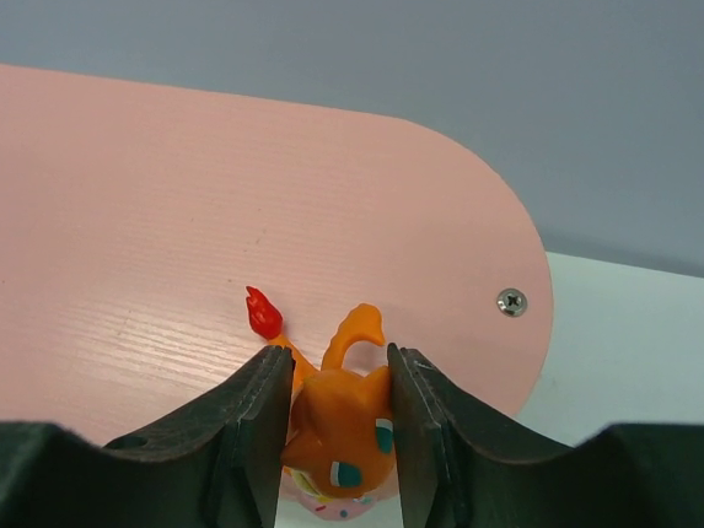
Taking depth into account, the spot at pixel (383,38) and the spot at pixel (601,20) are 16.7 centimetres apart.
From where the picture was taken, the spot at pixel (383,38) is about 41.5 centimetres away.
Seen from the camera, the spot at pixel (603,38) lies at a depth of 36.9 centimetres.
